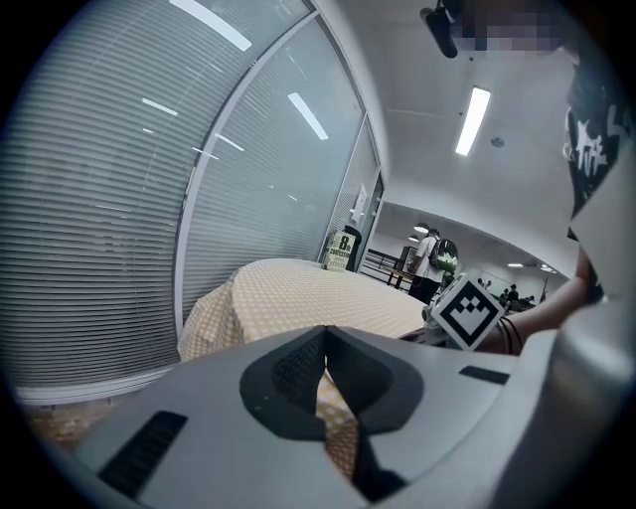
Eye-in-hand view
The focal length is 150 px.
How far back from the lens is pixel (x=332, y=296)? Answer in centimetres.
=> Approximately 51.1 cm.
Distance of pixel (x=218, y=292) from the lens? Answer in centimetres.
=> Approximately 53.2 cm.
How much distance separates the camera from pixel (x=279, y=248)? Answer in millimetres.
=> Approximately 947 mm.
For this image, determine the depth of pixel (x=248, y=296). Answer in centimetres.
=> Approximately 34.1 cm.
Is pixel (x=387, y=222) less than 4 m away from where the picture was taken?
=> No.
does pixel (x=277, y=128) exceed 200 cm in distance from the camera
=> No.
